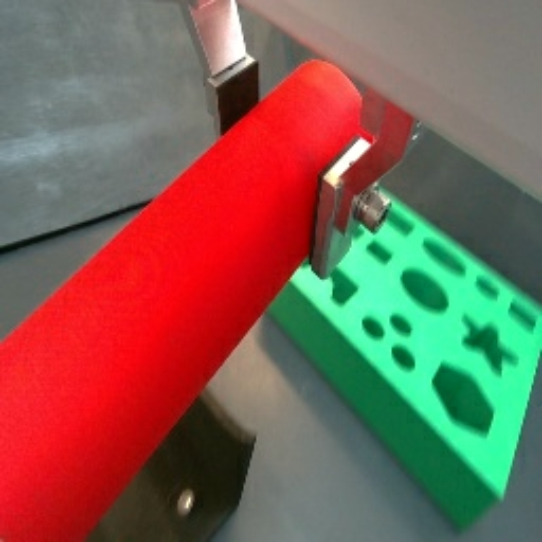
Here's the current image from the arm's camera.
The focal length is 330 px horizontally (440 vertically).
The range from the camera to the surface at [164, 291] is 9 centimetres.
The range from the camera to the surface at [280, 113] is 12 centimetres.
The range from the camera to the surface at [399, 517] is 26 centimetres.
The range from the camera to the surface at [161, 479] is 23 centimetres.
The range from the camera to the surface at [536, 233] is 42 centimetres.
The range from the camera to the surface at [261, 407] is 29 centimetres.
